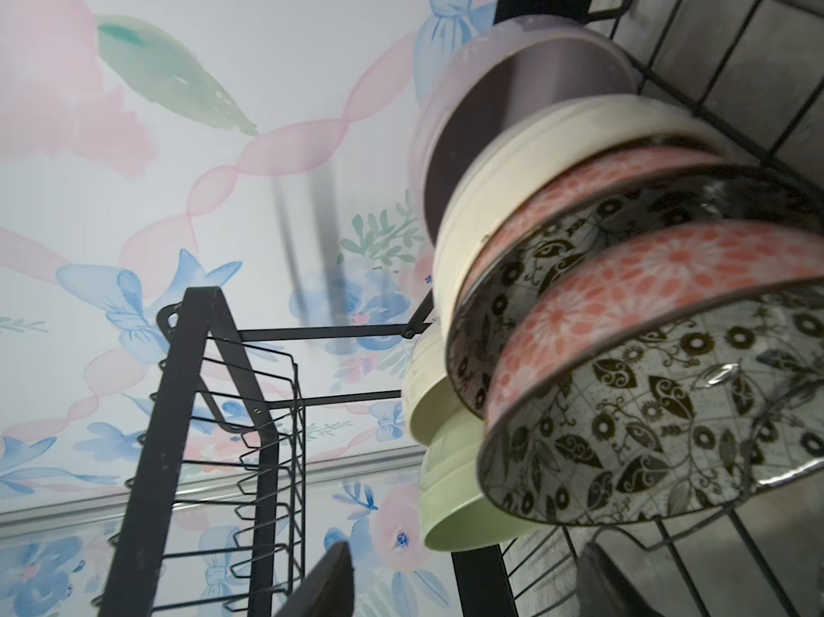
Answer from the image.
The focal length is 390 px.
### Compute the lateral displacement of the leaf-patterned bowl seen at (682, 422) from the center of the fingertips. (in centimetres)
Right: 9 centimetres

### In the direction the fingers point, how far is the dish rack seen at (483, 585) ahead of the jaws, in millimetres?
About 168 millimetres

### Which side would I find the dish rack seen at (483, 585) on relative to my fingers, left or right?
Right

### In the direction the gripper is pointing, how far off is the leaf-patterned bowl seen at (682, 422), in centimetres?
About 7 centimetres

